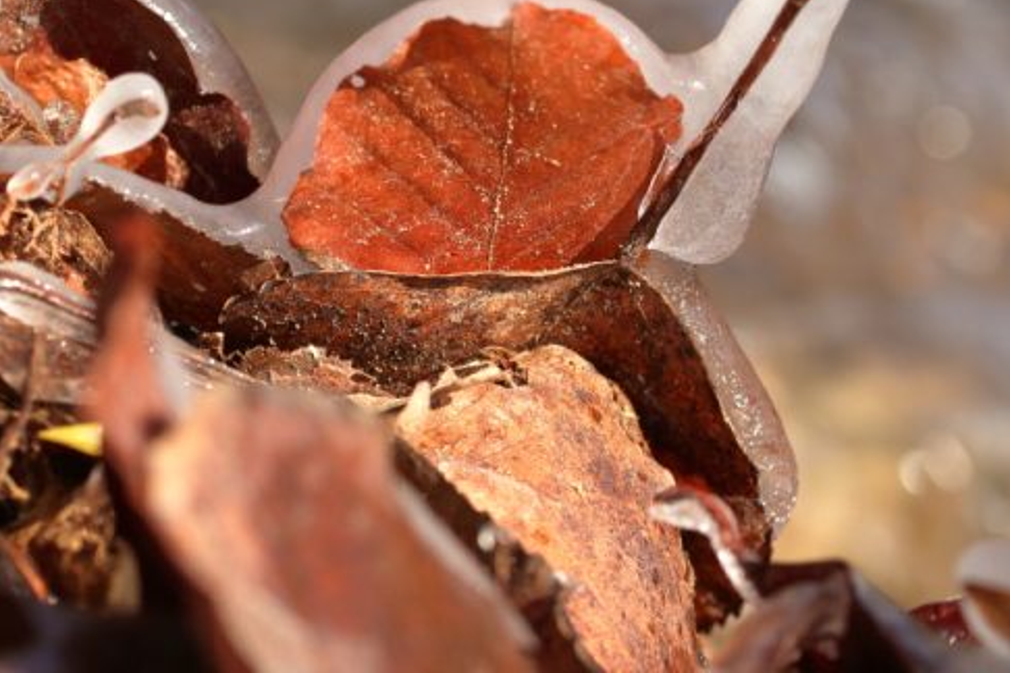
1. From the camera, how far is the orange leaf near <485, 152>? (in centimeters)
34.2 cm.
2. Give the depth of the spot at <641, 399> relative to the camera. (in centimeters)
35.2 cm.
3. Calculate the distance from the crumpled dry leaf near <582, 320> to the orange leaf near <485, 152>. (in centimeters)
2.8 cm.
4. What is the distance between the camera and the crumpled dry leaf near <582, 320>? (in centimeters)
34.9 cm.
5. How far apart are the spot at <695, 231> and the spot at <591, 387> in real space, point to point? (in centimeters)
2.6 cm.
